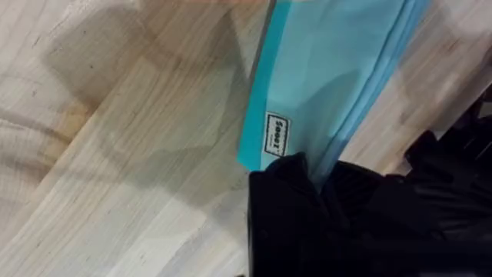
The width across the small white label works out to 1.8 centimetres.
Taking its longest dimension, the small white label measures about 2.9 centimetres.
